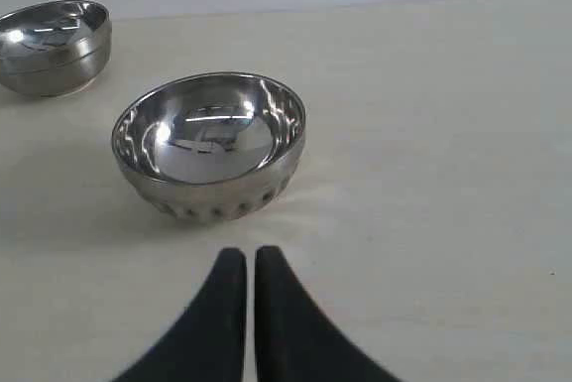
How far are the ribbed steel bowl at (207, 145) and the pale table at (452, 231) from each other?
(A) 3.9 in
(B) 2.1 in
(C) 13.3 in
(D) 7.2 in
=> (D) 7.2 in
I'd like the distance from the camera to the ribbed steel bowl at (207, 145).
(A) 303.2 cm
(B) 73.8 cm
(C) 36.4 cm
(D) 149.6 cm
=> (C) 36.4 cm
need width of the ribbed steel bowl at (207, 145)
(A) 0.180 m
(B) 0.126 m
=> (B) 0.126 m
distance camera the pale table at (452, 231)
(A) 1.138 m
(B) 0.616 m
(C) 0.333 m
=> (C) 0.333 m
